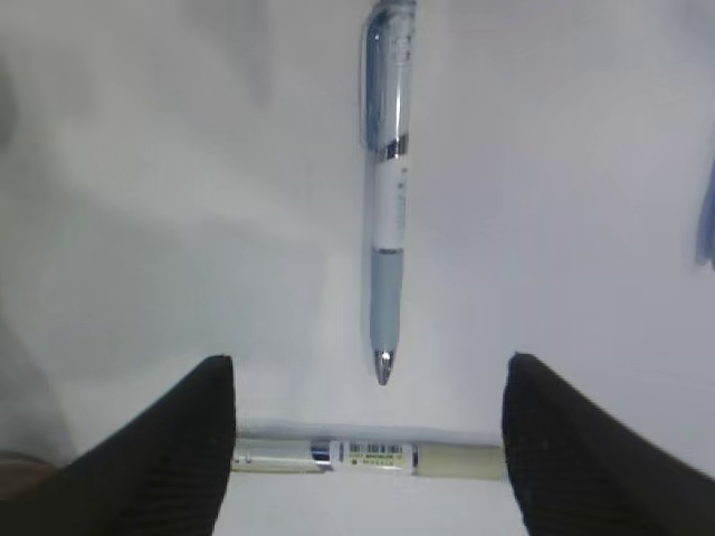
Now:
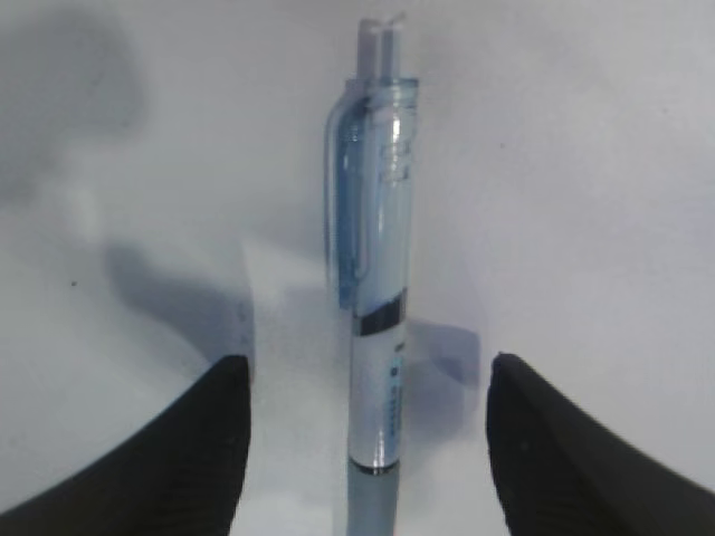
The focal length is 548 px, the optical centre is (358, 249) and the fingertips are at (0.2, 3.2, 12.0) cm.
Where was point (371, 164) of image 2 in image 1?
[387, 48]
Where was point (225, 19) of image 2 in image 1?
out of view
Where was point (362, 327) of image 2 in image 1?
[380, 157]
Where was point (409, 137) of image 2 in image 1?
[410, 33]
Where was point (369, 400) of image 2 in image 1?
[384, 202]
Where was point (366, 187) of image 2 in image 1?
[384, 64]
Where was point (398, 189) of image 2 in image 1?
[403, 66]
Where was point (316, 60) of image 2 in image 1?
out of view
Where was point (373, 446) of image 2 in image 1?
[386, 234]
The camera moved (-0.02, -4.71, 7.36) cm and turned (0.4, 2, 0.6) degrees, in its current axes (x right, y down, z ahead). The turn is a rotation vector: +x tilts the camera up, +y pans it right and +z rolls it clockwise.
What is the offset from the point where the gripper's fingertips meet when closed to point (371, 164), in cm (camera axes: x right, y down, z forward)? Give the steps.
In image 1: (387, 48)
Lens distortion: small
Corrected for the turn = (387, 48) rotated by (-0.4, -2, -0.6) degrees = (366, 52)
Parallax in y = 52 - 164 = -112 px
Pixels from centre = 52 - 249 = -197 px
Depth = (focal length * move down - pixels from centre * move ahead) / parallax = (548 * (-4.71) - (-197) * 7.36) / (-112) = (-2581.08 - (-1449.92)) / (-112) = -1131.16 / (-112) = 10.1 cm
Right of the camera = (x - centre x) * depth / focal length = (371 - 358) * 10.1 / 548 = 0.2 cm
Down from the camera = (y - centre y) * depth / focal length = (164 - 249) * 10.1 / 548 = -1.6 cm
Offset = (right, down, depth) - fingertips = (0.2, -1.6, 10.1) - (0.2, 3.2, 12.0) = (0.0, -4.8, -1.9) cm
Would the fingertips close on that exact spot? no
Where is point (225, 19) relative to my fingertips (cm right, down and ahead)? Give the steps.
In image 1: out of view, so can't triangulate
Depth by eye ~ 10.7 cm
Right of the camera = (x - centre x) * depth / focal length = (225 - 358) * 10.7 / 548 = -2.6 cm
Down from the camera = (y - centre y) * depth / focal length = (19 - 249) * 10.7 / 548 = -4.5 cm
Offset = (right, down, depth) - fingertips = (-2.6, -4.5, 10.7) - (0.2, 3.2, 12.0) = (-2.8, -7.7, -1.3) cm
Would the fingertips close on that exact spot? no
